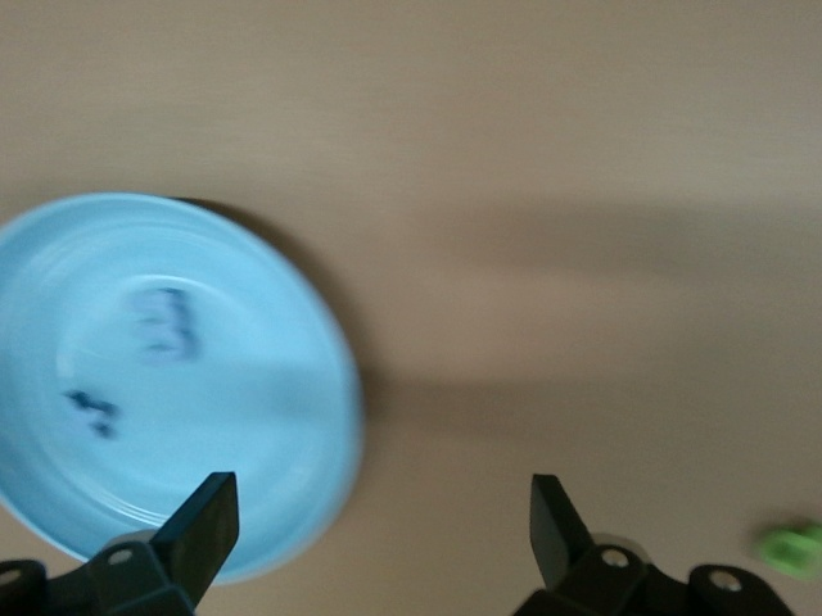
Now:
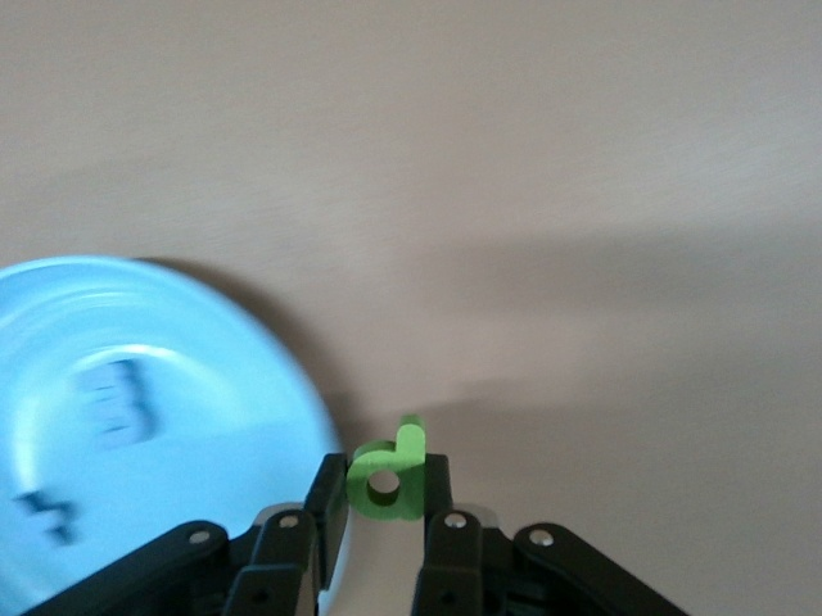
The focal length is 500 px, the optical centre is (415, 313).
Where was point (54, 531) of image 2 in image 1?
[97, 428]
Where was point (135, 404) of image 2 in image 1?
[181, 331]
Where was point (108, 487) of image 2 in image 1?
[148, 397]
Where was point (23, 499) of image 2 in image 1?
[71, 396]
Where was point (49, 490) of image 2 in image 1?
[95, 392]
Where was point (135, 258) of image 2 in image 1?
[188, 200]
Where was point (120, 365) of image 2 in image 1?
[169, 294]
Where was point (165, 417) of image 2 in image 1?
[206, 346]
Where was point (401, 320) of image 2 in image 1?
[428, 287]
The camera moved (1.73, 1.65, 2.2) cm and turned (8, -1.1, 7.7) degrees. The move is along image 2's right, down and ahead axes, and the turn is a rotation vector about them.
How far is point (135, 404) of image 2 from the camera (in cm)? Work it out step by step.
Match in image 1: (181, 331)
Lens distortion: small
With the camera's turn undone = (181, 331) rotated by (-8, 1.1, -7.7) degrees = (197, 432)
Shift in x = 197 - 135 = 62 px
Pixels from centre = 197 - 415 = -218 px
Depth = (focal length × move right - pixels from centre × move ahead) / shift = (500 × 1.73 - (-218) × 2.2) / 62 = (865 - (-479.6)) / 62 = 1344.6 / 62 = 21.7 cm
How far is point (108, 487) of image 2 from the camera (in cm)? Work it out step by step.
Match in image 1: (148, 397)
Lens distortion: small
With the camera's turn undone = (148, 397) rotated by (-8, 1.1, -7.7) degrees = (169, 506)
Shift in x = 169 - 108 = 61 px
Pixels from centre = 169 - 415 = -246 px
Depth = (focal length × move right - pixels from centre × move ahead) / shift = (500 × 1.73 - (-246) × 2.2) / 61 = (865 - (-541.2)) / 61 = 1406.2 / 61 = 23.1 cm
